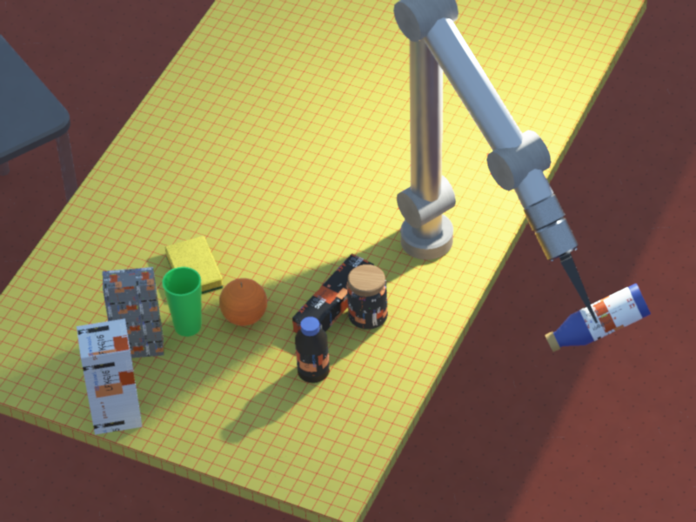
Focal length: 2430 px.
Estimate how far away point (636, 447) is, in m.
4.93
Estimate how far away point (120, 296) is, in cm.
395.5
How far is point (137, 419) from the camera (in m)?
3.95
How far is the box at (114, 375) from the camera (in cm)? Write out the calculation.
Actual span ~ 7.7 cm
Edge pixels: (85, 380), (133, 372)
Apparent span = sqrt((133 - 85)**2 + (380 - 372)**2) = 49 px
Depth = focal length * actual span / apparent span = 2430 * 7.7 / 49 = 381.9 cm
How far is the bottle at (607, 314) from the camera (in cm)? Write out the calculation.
Actual span ~ 16.5 cm
Edge pixels: (549, 343), (643, 298)
Apparent span = sqrt((643 - 549)**2 + (343 - 298)**2) = 104 px
Depth = focal length * actual span / apparent span = 2430 * 16.5 / 104 = 385.5 cm
